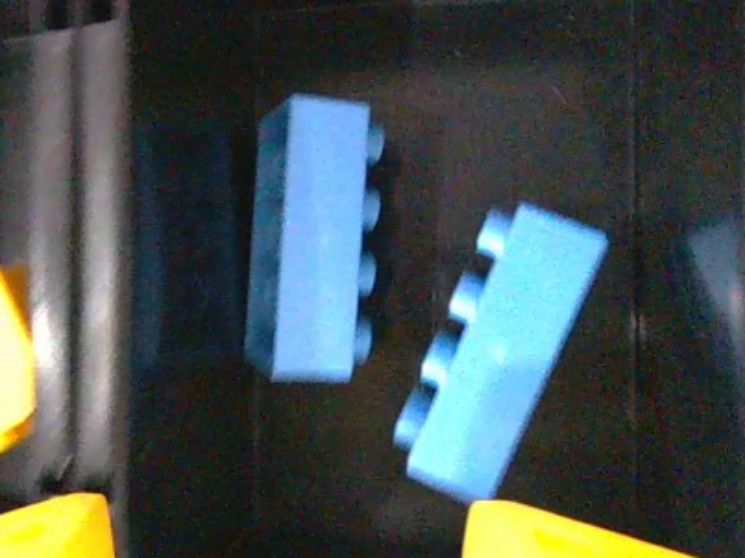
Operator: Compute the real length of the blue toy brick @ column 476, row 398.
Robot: Approximately 2.5 inches
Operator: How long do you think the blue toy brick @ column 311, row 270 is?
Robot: Approximately 2.5 inches
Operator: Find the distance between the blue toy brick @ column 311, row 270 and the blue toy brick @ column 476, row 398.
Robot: Approximately 1.8 inches
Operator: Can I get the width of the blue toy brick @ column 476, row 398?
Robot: Approximately 0.8 inches
